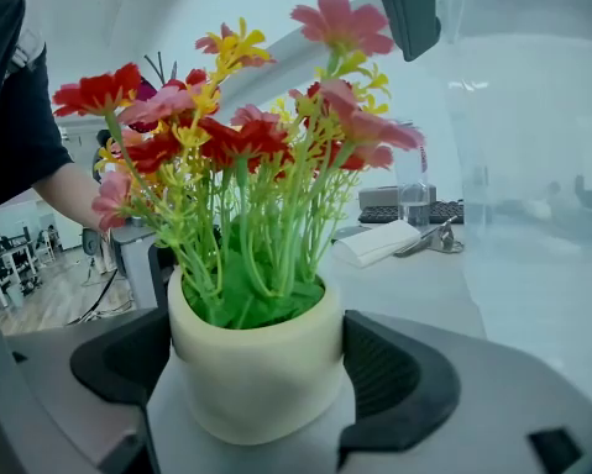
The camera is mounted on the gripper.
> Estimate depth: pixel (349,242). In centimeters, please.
30.6 cm.
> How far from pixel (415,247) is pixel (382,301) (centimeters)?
15.8 cm.
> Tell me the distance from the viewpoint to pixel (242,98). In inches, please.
36.2 in.
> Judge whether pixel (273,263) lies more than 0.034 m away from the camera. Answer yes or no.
Yes.
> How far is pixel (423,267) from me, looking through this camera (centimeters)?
25.8 cm.
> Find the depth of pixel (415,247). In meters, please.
0.307 m.
